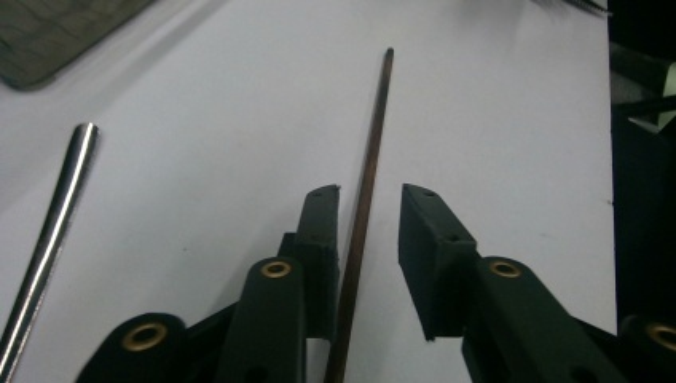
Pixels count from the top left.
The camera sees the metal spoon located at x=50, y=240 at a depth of 12 cm.
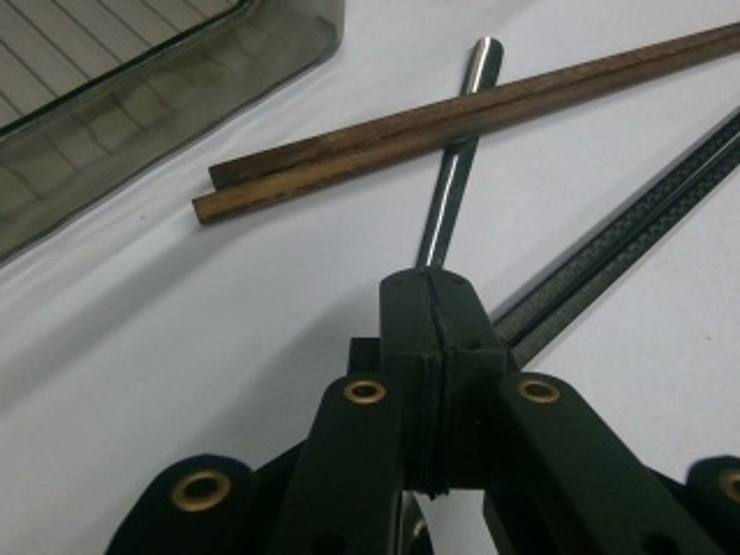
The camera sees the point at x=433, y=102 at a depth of 16 cm.
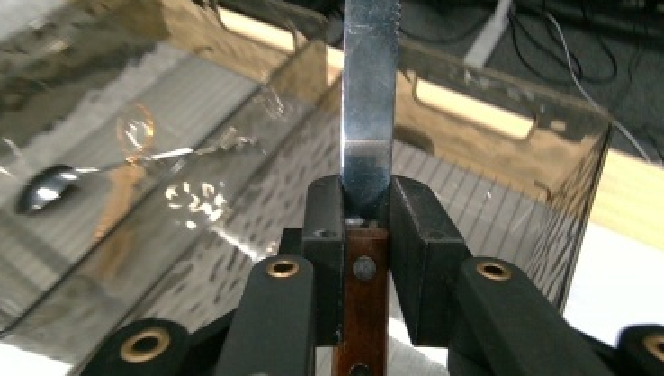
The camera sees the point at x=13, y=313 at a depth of 21 cm.
